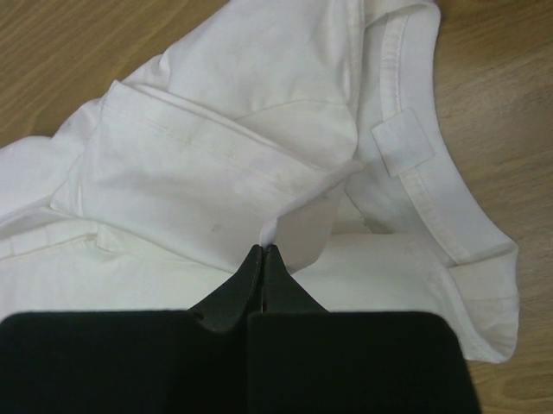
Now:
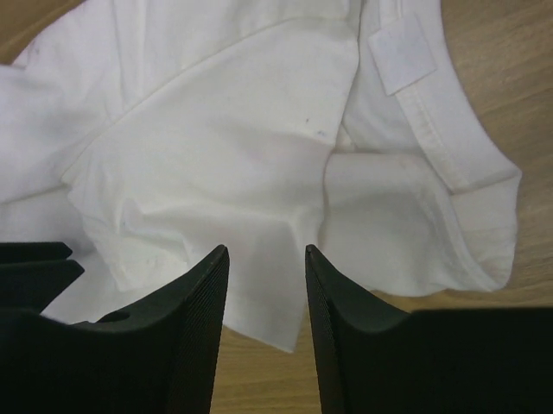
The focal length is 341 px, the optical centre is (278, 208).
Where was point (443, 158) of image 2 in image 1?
[442, 233]
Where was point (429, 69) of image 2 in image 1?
[427, 157]
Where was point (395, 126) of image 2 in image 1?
[398, 204]
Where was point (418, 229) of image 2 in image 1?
hidden
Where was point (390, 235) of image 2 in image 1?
hidden
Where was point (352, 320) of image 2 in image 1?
on the gripper
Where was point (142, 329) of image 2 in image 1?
on the gripper
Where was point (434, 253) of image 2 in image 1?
hidden
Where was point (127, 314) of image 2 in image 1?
on the gripper
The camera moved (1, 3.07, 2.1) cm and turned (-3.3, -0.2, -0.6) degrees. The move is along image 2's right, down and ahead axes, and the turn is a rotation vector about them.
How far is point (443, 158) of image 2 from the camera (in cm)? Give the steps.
Same point in image 1: (442, 233)
Lens distortion: small
Without the rotation = (442, 233) rotated by (3.3, 0.2, 0.6) degrees = (443, 215)
Parallax in y = 215 - 158 = 57 px
Pixels from centre = 215 - 208 = 7 px
Depth = (focal length · move down - pixels from centre · move ahead) / parallax = (341 · 3.07 - 7 · 2.1) / 57 = (1046.87 - 14.7) / 57 = 1032.17 / 57 = 18.1 cm
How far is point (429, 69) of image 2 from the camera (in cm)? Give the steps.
Same point in image 1: (427, 157)
Lens distortion: small
Without the rotation = (427, 157) rotated by (3.3, 0.2, 0.6) degrees = (431, 138)
Parallax in y = 138 - 69 = 69 px
Pixels from centre = 138 - 208 = -70 px
Depth = (focal length · move down - pixels from centre · move ahead) / parallax = (341 · 3.07 - (-70) · 2.1) / 69 = (1046.87 - (-147)) / 69 = 1193.87 / 69 = 17.3 cm
